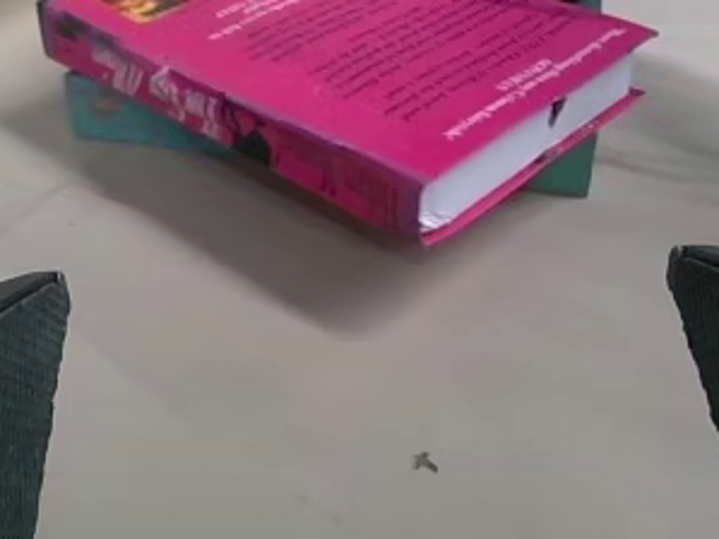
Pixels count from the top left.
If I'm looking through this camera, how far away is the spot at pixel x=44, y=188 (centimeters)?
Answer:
39.5 cm.
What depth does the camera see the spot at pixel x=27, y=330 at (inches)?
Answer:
3.6 in.
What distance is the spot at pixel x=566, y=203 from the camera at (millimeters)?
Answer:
390 mm.
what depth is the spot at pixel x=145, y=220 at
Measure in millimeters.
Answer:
376 mm.
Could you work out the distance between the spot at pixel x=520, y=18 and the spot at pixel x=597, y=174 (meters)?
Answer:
0.073 m.
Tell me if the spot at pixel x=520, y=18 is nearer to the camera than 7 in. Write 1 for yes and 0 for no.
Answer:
0
